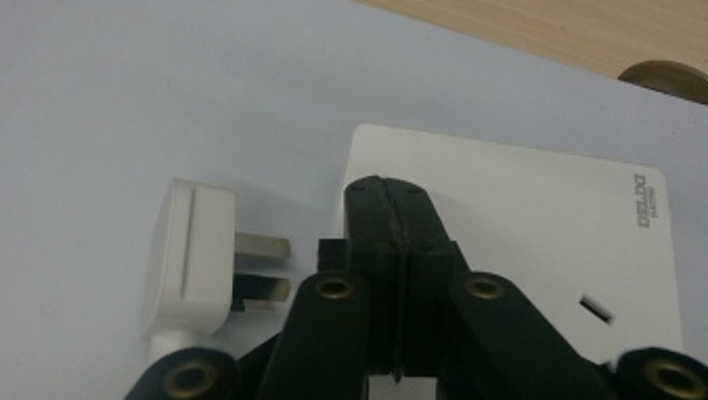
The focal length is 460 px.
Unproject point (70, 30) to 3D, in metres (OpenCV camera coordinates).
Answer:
(-0.112, -0.067, 0.173)

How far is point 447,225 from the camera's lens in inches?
4.68

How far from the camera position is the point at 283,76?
166 millimetres

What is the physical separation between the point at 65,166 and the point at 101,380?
0.07m

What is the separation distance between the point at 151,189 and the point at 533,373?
0.13 meters

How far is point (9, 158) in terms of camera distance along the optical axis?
0.15 m

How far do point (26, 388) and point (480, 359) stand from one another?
0.13 meters

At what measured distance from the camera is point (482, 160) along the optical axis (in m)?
0.13

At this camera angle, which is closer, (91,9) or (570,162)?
(570,162)

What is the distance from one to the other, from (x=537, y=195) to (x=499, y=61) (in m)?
0.07

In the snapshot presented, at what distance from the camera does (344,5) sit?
0.590ft

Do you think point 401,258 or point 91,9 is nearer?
point 401,258

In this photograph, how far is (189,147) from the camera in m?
0.15

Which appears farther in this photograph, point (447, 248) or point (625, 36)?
point (625, 36)

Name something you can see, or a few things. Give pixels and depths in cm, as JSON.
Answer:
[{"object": "white power strip", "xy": [535, 200], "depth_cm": 12.2}]

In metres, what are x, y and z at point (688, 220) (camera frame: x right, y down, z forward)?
(0.105, 0.006, 0.145)

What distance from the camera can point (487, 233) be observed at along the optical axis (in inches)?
4.64

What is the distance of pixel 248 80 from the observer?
16.5 cm
